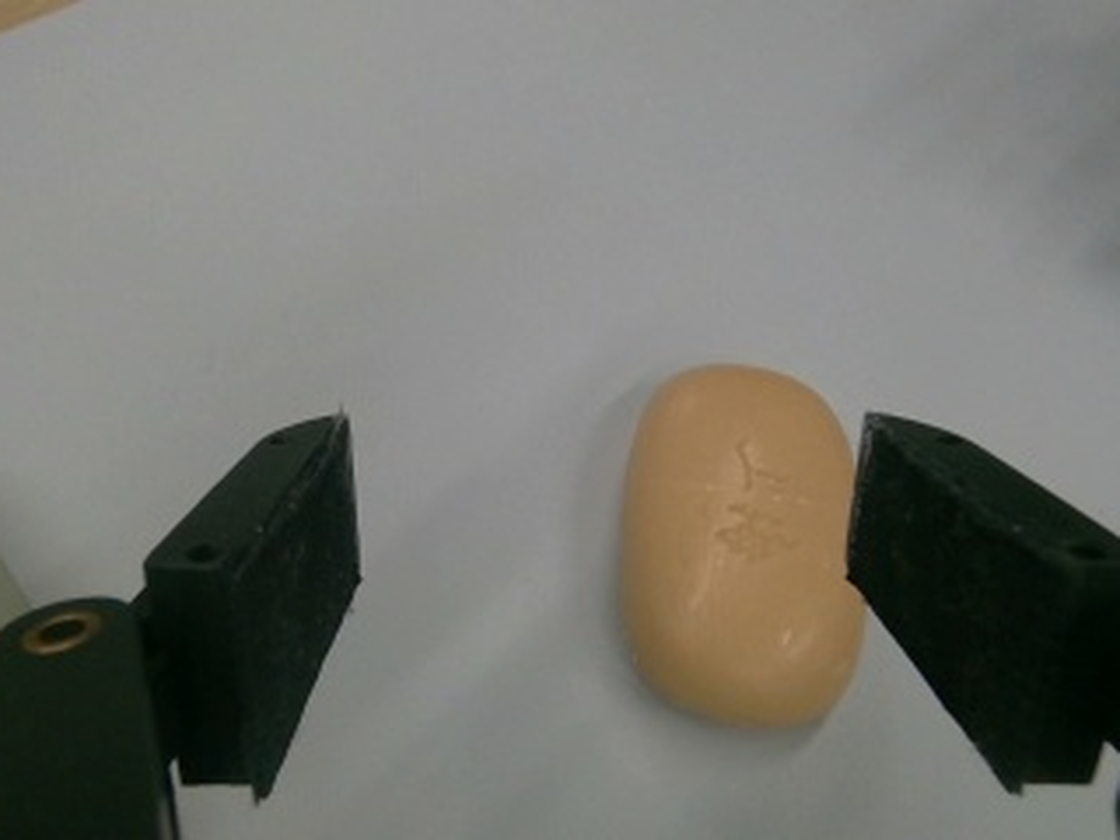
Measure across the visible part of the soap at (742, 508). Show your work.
Real size: about 8.5 cm
Edges: (742, 365), (742, 726)
Apparent size = 726 - 365 = 361 px
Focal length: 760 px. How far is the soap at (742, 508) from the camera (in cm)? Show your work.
Distance from the camera = focal length * real size / apparent size = 760 * 8.5 / 361 = 17.9 cm
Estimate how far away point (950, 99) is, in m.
0.287
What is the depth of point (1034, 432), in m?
0.214
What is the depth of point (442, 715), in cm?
17.4
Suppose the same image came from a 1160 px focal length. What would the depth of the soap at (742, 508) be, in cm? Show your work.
Distance from the camera = focal length * real size / apparent size = 1160 * 8.5 / 361 = 27.3 cm
